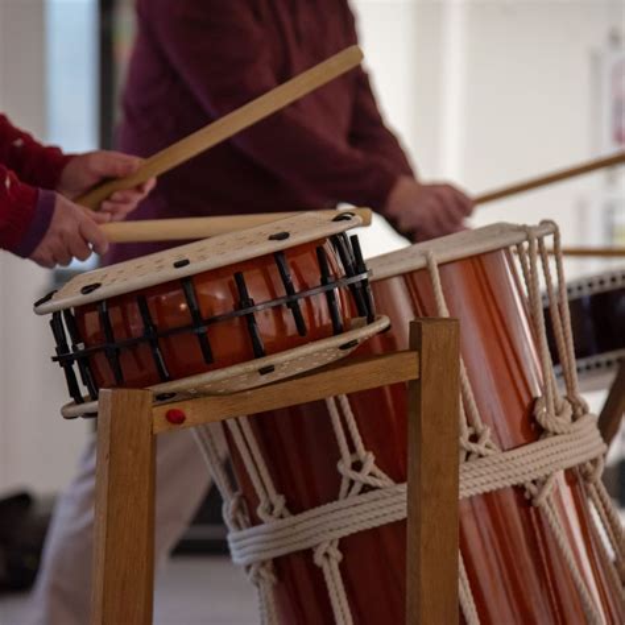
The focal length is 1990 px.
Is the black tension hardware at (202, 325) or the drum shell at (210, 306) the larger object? The black tension hardware
